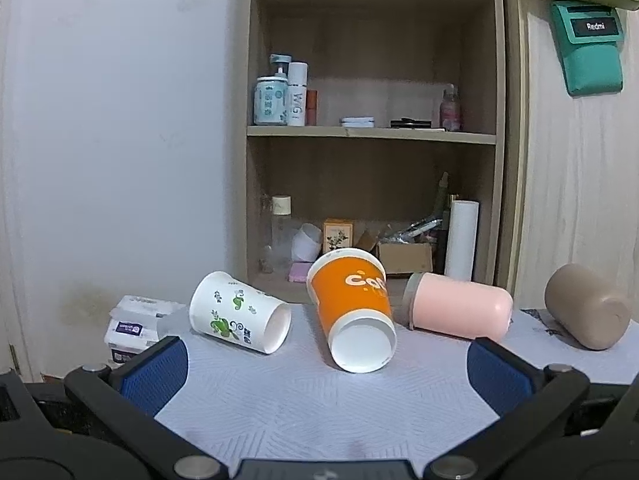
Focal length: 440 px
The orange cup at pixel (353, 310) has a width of 0.073 meters.
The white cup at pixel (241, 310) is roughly 0.061 meters across.
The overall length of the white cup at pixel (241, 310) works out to 0.105 meters.
